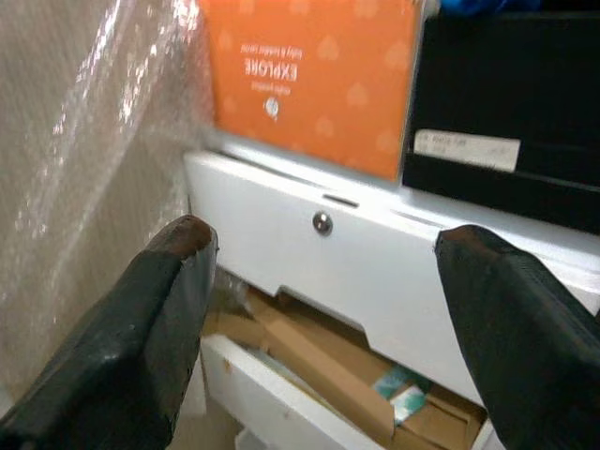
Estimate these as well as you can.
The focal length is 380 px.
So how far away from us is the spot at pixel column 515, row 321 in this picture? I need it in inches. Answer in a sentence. Measured from the camera, the spot at pixel column 515, row 321 is 2.6 in away.
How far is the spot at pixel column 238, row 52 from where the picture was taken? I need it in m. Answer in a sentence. The camera is separated from the spot at pixel column 238, row 52 by 0.336 m.
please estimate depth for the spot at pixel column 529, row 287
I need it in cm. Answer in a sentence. The spot at pixel column 529, row 287 lies at roughly 6.5 cm from the camera.
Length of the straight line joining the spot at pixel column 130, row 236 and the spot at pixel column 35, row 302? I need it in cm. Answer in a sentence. A straight line from the spot at pixel column 130, row 236 to the spot at pixel column 35, row 302 would be 9.9 cm long.
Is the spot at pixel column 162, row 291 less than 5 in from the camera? Yep
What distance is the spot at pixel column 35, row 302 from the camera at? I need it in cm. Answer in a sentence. The spot at pixel column 35, row 302 has a depth from the camera of 34.3 cm.
